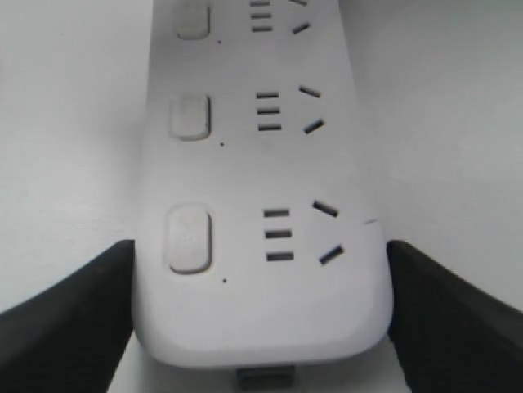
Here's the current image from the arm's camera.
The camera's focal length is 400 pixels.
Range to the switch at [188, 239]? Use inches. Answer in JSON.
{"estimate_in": 4.2}
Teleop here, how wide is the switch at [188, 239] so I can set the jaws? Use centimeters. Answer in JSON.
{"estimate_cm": 1.2}
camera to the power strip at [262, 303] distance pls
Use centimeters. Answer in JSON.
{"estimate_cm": 10.0}
